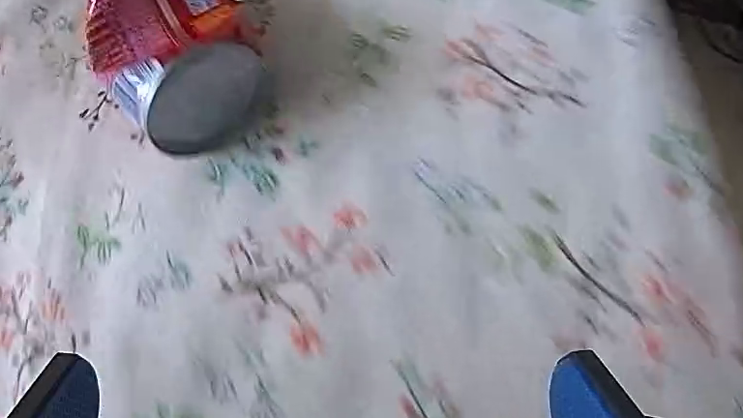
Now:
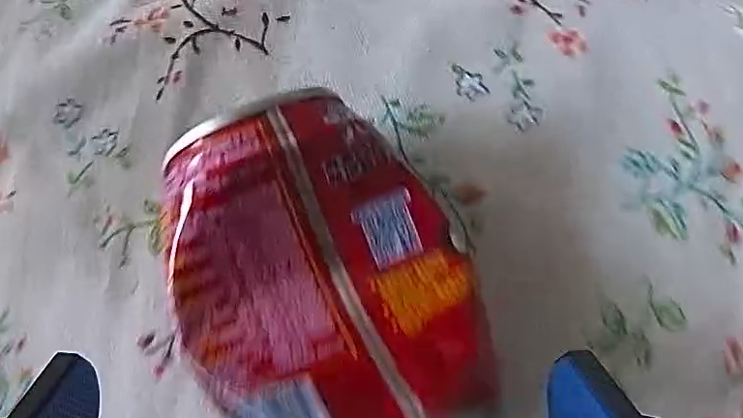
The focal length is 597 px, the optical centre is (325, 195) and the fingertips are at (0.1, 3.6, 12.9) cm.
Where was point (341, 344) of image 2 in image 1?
[169, 42]
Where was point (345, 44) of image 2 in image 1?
out of view
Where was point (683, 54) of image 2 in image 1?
out of view
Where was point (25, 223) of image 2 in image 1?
[12, 79]
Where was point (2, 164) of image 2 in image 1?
out of view
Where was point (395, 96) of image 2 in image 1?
out of view
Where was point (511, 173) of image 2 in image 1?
out of view
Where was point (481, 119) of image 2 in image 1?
out of view
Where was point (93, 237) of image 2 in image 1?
[53, 72]
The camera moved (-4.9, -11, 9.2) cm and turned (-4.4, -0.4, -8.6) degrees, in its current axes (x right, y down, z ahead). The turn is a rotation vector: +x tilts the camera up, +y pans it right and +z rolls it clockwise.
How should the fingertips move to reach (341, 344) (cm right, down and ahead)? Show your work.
Match in image 1: (169, 42)
Lens distortion: small
Corrected for the turn = (169, 42) rotated by (4.4, 0.4, 8.6) degrees = (198, -30)
Parallax in y = -30 - 344 = -374 px
Pixels from centre = -30 - 195 = -225 px
Depth = (focal length × move down - pixels from centre × move ahead) / parallax = (597 × (-11) - (-225) × 9.2) / (-374) = (-6567 - (-2070)) / (-374) = -4497 / (-374) = 12.0 cm
Right of the camera = (x - centre x) × depth / focal length = (341 - 325) × 12.0 / 597 = 0.3 cm
Down from the camera = (y - centre y) × depth / focal length = (344 - 195) × 12.0 / 597 = 3.0 cm
From the fingertips = (right, down, depth) - fingertips = (0.3, 3.0, 12.0) - (0.1, 3.6, 12.9) = (0.2, -0.6, -0.9) cm
Between the fingers? yes
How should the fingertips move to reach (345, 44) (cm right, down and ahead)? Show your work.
Match in image 1: out of view, so can't triangulate
Estimated depth ≈ 17.4 cm
Right of the camera = (x - centre x) × depth / focal length = (345 - 325) × 17.4 / 597 = 0.6 cm
Down from the camera = (y - centre y) × depth / focal length = (44 - 195) × 17.4 / 597 = -4.4 cm
From the fingertips = (right, down, depth) - fingertips = (0.6, -4.4, 17.4) - (0.1, 3.6, 12.9) = (0.5, -8.0, 4.5) cm
Between the fingers? no
